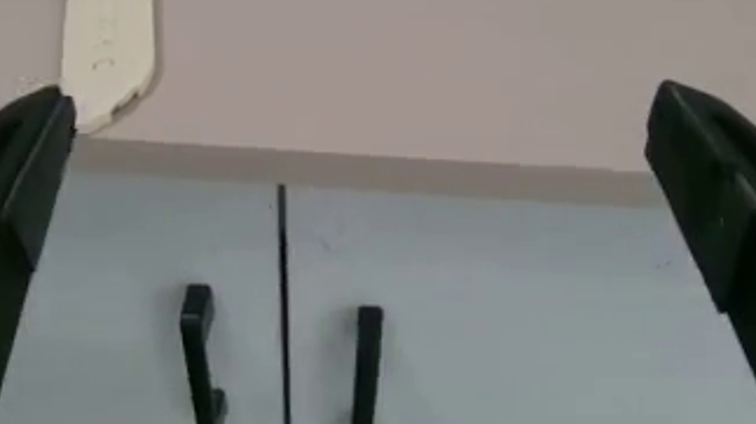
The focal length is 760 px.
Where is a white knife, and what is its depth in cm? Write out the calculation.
Pixel: (108, 3)
Endpoints: (66, 4), (153, 4)
Size in pixels = 153 - 66 = 87 px
True size: about 4.4 cm
Depth = focal length * true size / size in pixels = 760 * 4.4 / 87 = 38.4 cm
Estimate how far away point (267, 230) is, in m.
0.371
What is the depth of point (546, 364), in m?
0.421
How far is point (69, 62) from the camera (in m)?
0.347
